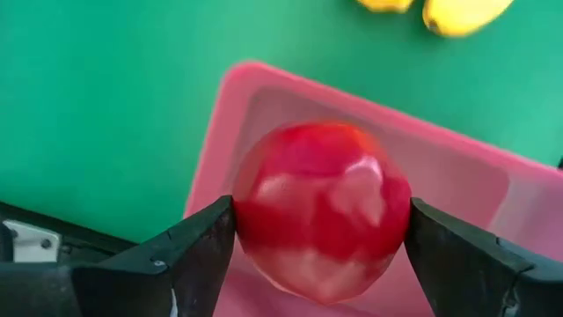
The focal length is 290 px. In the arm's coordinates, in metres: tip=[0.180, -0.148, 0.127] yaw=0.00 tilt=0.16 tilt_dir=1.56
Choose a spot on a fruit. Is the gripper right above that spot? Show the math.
Fruit: at (321, 189)
Where the gripper would land: (310, 211)
Offset right in the picture ≈ 0.001 m
Offset up in the picture ≈ 0.015 m
Picture right, in the arm's axes = (cos(yaw), sin(yaw)) = (cos(0.00), sin(0.00)) = (1.000, 0.000)
Picture up, in the arm's axes = (-sin(yaw), cos(yaw)) = (0.000, 1.000)
Move = offset right · picture right + offset up · picture up = 0.001 · (1.000, 0.000) + 0.015 · (0.000, 1.000) = (0.001, 0.015) m
Goal = tip + move = (0.180, -0.148) + (0.001, 0.015) = (0.181, -0.133) m
Length of the move = √(0.001² + 0.015²) = 0.015 m
Lined up (within 0.02 m)? 0.015 < 0.02, so yes
